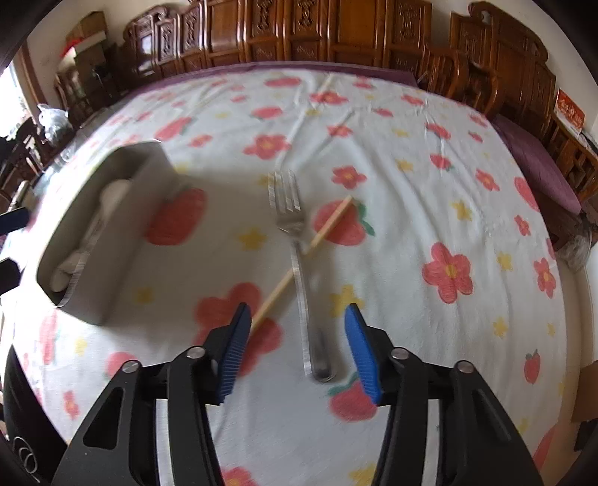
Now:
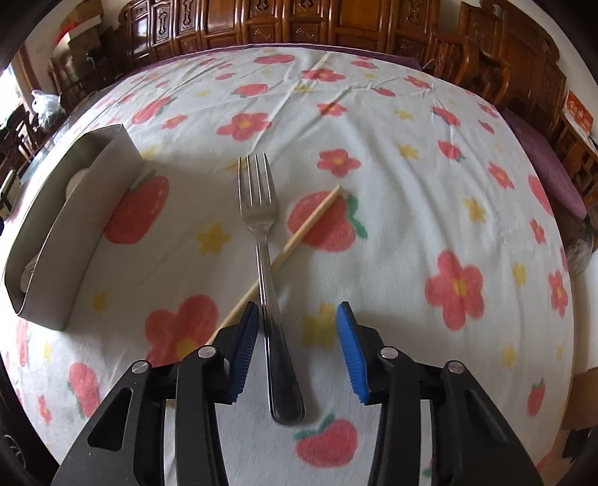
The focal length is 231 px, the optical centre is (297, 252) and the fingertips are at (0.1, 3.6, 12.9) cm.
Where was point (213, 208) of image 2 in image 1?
[250, 215]
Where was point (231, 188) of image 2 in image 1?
[263, 199]
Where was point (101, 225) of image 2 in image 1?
[140, 231]
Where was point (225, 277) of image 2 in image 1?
[266, 268]
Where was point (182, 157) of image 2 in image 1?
[214, 173]
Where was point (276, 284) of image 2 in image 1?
[307, 272]
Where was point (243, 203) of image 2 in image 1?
[277, 211]
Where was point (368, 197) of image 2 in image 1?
[374, 204]
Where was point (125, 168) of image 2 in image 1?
[163, 180]
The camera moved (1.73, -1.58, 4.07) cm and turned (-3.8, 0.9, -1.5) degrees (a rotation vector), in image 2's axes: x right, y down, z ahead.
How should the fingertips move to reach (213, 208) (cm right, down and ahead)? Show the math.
Same point in image 1: (250, 215)
Lens distortion: too large to triangulate
Estimated depth ≈ 16.2 cm
Right of the camera ≈ -6.3 cm
Down from the camera ≈ -3.3 cm
From the fingertips = (right, down, depth) - fingertips = (-6.3, -3.3, 16.2) - (0.1, 3.6, 12.9) = (-6.4, -6.9, 3.3) cm
Between the fingers? no
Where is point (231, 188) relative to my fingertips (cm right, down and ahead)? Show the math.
Same point in image 1: (263, 199)
Lens distortion: too large to triangulate
Estimated depth ≈ 17.0 cm
Right of the camera ≈ -5.2 cm
Down from the camera ≈ -4.9 cm
From the fingertips = (right, down, depth) - fingertips = (-5.2, -4.9, 17.0) - (0.1, 3.6, 12.9) = (-5.3, -8.5, 4.1) cm
Between the fingers? no
